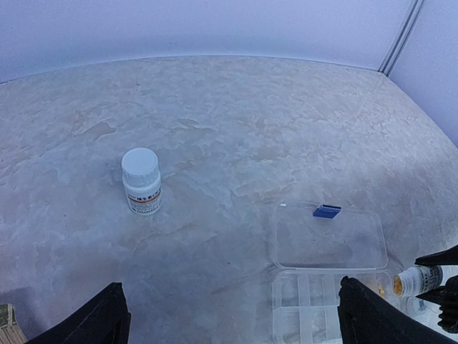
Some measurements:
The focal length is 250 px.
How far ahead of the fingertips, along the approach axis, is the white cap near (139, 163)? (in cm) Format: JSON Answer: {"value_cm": 11.0}
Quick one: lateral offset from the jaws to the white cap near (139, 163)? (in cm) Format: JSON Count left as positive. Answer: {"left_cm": 7.1}
